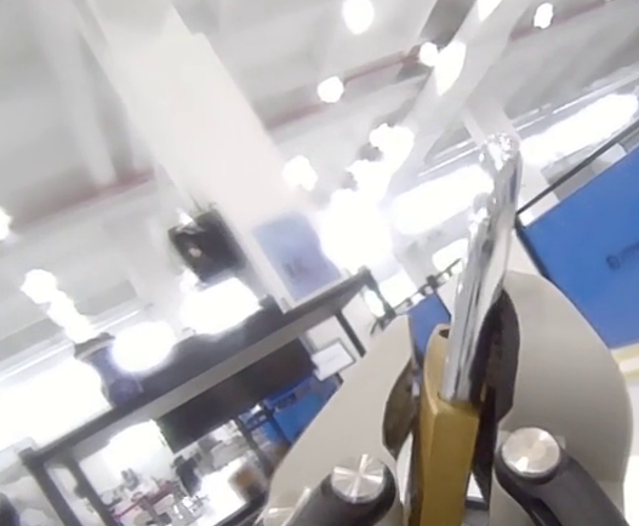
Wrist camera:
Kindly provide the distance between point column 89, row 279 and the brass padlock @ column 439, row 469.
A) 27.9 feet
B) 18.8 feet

B

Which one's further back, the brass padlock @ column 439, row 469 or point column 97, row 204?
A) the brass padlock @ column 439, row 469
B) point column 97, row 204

B

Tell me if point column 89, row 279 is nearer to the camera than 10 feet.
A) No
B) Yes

A

